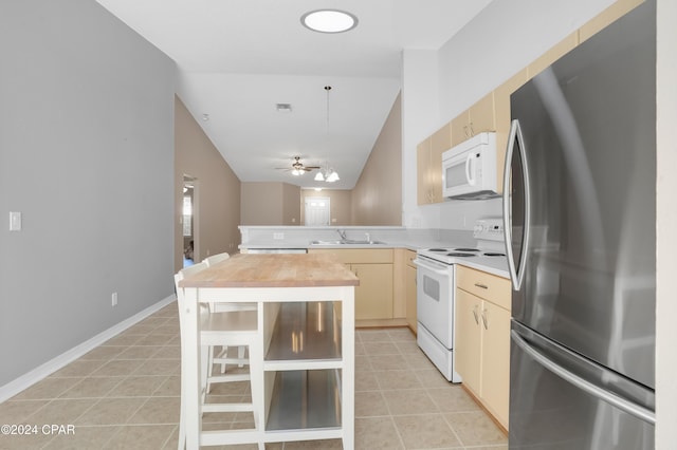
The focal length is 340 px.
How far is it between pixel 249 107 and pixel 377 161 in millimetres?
2880

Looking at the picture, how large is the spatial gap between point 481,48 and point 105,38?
11.3 ft

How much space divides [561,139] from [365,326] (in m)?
2.81

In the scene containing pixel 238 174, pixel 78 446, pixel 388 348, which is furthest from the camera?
pixel 238 174

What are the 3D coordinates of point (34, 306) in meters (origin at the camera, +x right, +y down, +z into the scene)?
(-2.07, 0.56, 2.35)

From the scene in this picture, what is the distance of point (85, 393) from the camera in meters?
2.14

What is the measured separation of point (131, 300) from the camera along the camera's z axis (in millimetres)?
3570

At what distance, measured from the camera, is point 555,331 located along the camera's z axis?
1096 millimetres

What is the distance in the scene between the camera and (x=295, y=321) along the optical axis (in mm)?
2082

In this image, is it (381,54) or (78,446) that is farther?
(381,54)

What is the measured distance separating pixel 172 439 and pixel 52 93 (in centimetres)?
253

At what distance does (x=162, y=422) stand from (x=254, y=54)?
3914 mm

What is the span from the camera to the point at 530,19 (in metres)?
2.51

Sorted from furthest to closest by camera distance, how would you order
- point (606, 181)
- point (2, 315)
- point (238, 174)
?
point (238, 174), point (2, 315), point (606, 181)

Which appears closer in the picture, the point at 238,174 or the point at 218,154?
the point at 218,154

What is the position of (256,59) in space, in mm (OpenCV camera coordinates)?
(-1030, -2081, 4336)

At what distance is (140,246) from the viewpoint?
147 inches

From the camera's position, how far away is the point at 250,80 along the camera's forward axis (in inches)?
209

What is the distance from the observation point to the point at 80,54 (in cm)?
284

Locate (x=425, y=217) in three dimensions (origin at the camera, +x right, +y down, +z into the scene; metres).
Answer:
(1.01, -0.09, 4.00)

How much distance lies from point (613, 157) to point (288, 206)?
10.9m

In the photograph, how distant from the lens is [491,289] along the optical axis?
5.91ft

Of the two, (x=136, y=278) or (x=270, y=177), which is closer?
(x=136, y=278)
